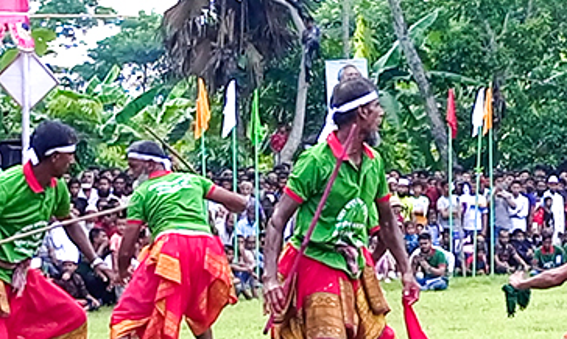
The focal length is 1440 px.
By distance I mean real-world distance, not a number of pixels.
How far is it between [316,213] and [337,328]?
55 cm

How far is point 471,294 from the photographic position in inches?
715

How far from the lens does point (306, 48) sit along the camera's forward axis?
24878 millimetres

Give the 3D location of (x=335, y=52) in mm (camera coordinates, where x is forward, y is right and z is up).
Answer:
(27423, 996, 2243)

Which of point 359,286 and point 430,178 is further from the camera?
point 430,178

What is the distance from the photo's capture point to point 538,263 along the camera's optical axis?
21.5 metres

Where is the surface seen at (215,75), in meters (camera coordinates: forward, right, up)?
(24.68, -1.15, 1.61)

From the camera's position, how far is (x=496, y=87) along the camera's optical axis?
1053 inches

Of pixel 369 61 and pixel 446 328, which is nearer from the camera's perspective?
pixel 446 328

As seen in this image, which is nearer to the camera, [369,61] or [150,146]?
[150,146]

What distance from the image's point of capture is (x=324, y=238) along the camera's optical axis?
6887 mm

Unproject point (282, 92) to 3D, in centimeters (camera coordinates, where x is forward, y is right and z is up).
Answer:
(2645, -1, 142)

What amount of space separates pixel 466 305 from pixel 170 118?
13.0 m

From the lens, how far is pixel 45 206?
26.7 feet

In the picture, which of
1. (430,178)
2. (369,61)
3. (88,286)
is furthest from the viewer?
(369,61)

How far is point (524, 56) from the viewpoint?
2617cm

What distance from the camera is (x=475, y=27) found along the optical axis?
26217mm

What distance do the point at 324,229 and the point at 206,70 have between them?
59.1 ft

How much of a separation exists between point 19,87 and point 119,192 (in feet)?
13.6

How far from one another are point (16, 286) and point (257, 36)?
675 inches

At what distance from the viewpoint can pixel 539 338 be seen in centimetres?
1239

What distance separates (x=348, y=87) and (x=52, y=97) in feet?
62.4

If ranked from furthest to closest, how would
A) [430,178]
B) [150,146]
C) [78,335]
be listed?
[430,178]
[150,146]
[78,335]
